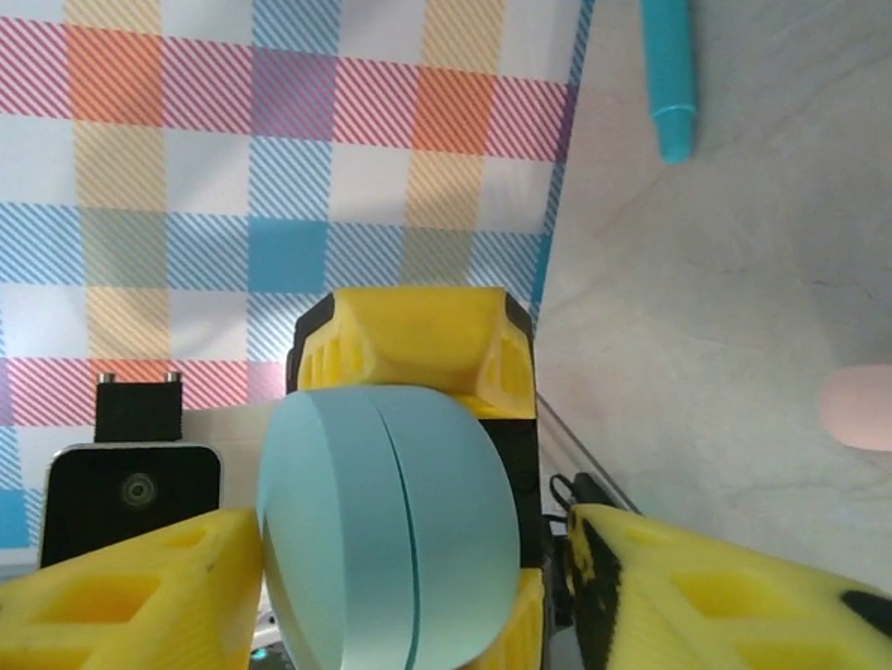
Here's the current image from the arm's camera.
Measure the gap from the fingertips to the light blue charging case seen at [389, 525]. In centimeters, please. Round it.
3 centimetres

